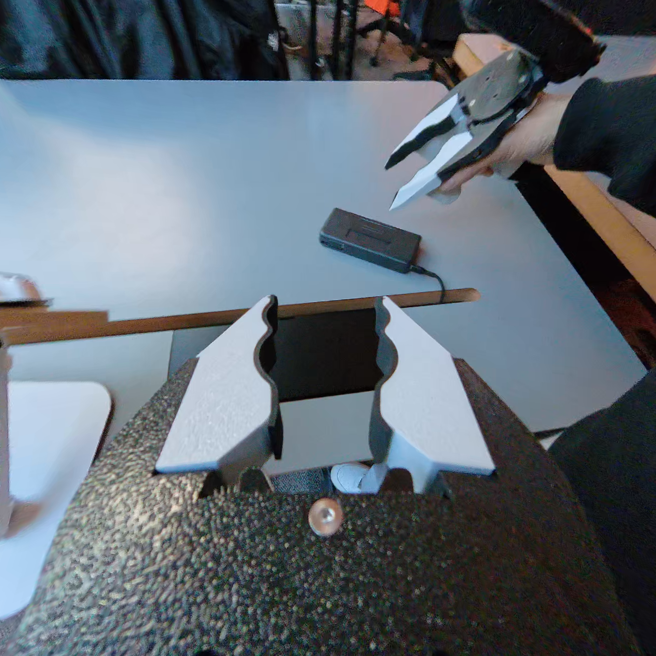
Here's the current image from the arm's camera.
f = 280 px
Operator: Tell me the distance from the camera to the spot at x=366, y=327. Answer in meters.
Robot: Approx. 0.318m
Operator: Tell me the distance from the viewpoint to the spot at x=596, y=49. Answer in meters.
Robot: Approx. 0.215m
Operator: Do you think the spot at x=95, y=60 or the spot at x=563, y=277 is closer to the camera?
Robot: The spot at x=563, y=277
